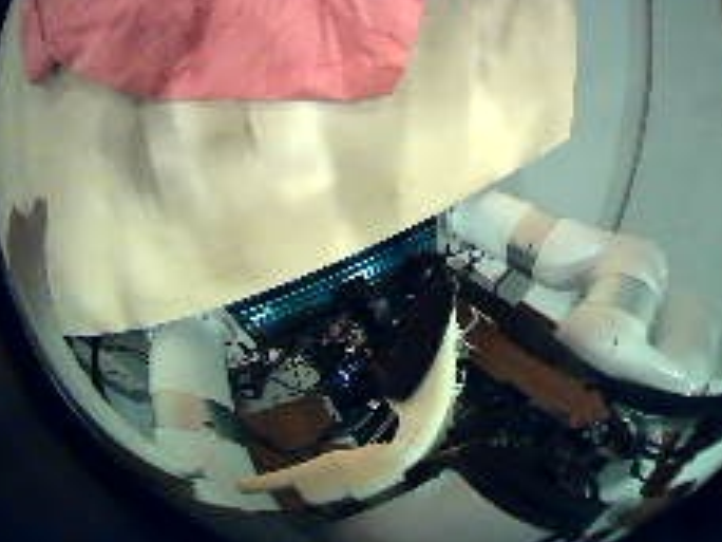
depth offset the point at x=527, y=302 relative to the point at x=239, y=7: 132.2 cm.
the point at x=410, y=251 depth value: 39.0 cm.
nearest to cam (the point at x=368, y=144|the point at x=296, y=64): The point at x=296, y=64.
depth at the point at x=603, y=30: 23.0 cm.
